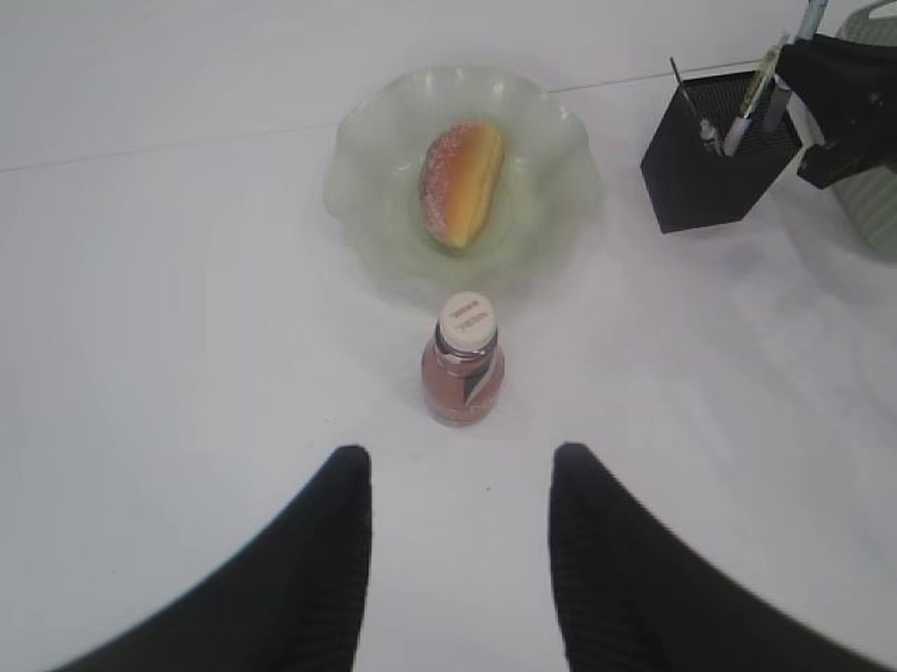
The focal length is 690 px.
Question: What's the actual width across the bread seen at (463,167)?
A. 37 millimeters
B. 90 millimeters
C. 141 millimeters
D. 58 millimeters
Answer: D

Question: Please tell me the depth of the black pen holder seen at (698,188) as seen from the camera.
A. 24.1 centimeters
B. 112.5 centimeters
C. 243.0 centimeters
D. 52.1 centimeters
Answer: D

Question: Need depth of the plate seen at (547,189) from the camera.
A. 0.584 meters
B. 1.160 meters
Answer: A

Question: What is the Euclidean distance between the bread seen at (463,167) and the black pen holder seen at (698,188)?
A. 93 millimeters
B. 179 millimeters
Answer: B

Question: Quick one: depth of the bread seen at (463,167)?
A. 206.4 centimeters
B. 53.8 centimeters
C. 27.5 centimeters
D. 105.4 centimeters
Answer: B

